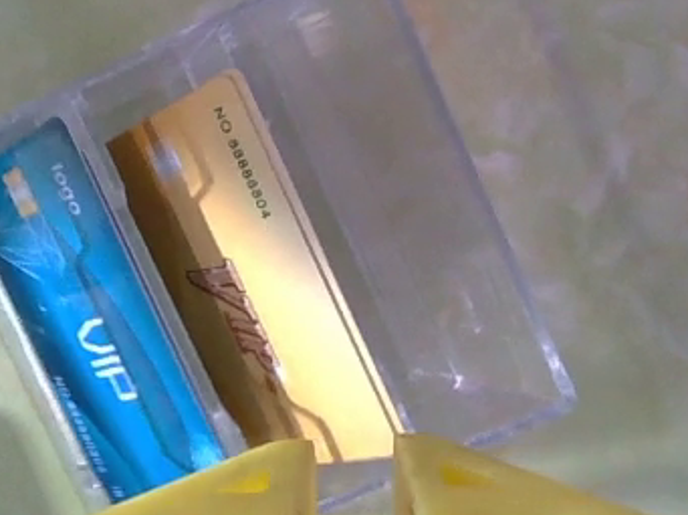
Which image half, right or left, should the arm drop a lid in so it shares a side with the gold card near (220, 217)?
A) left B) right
A)
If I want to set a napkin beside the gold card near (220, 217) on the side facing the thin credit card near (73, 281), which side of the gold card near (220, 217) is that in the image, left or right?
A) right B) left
B)
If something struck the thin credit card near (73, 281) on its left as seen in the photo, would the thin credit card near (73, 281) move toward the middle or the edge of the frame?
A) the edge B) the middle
B)
